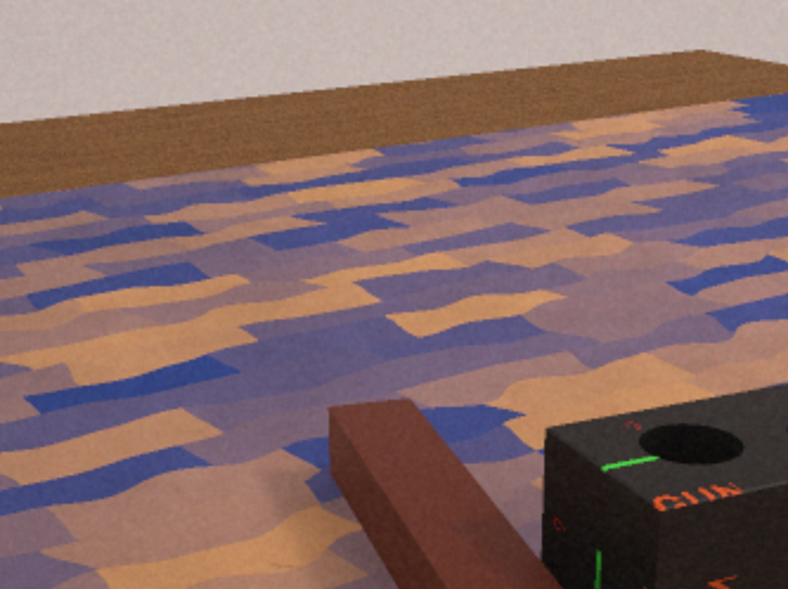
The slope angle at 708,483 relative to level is 1°.
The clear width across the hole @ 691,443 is 2.1cm.
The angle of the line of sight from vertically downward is 73°.
